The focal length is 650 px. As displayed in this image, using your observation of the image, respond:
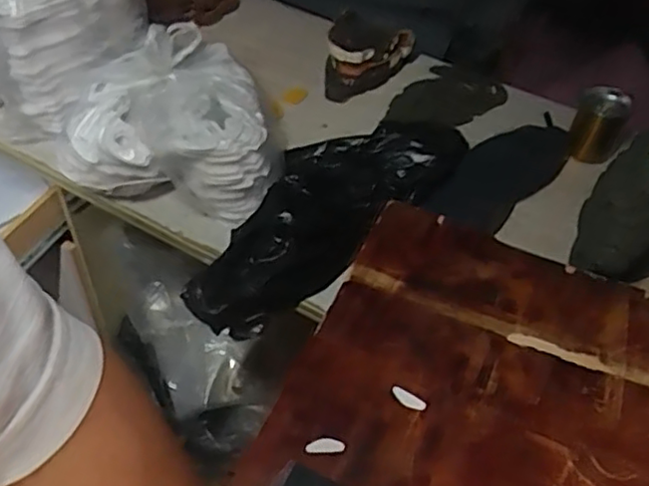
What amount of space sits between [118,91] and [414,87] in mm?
457

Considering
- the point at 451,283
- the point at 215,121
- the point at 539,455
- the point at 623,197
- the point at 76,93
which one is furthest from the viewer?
the point at 76,93

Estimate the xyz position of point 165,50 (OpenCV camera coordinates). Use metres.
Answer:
(-0.204, -0.248, 0.840)

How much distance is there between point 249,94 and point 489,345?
465mm

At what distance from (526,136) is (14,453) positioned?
0.868m

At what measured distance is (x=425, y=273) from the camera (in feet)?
2.096

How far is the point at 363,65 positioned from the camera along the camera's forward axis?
39.59 inches

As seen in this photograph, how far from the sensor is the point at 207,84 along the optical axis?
32.80 inches

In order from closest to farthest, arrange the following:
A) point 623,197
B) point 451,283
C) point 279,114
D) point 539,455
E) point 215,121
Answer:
point 539,455 < point 451,283 < point 623,197 < point 215,121 < point 279,114

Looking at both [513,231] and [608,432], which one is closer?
[608,432]

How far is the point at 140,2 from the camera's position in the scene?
100.3 cm

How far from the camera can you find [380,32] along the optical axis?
3.330ft

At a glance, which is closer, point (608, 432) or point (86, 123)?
point (608, 432)

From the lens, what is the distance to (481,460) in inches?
20.12

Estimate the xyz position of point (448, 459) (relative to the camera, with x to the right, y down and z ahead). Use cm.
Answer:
(9.7, 17.0, 51.2)

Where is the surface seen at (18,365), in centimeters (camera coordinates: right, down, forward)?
(-11.0, 4.4, 23.4)

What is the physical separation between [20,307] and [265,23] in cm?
104.8

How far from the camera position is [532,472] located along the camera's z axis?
1.663ft

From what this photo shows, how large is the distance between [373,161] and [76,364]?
0.629m

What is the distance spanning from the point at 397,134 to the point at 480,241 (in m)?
0.261

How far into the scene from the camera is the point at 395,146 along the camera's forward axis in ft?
2.768

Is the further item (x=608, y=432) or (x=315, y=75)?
(x=315, y=75)

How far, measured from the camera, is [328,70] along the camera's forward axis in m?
1.038
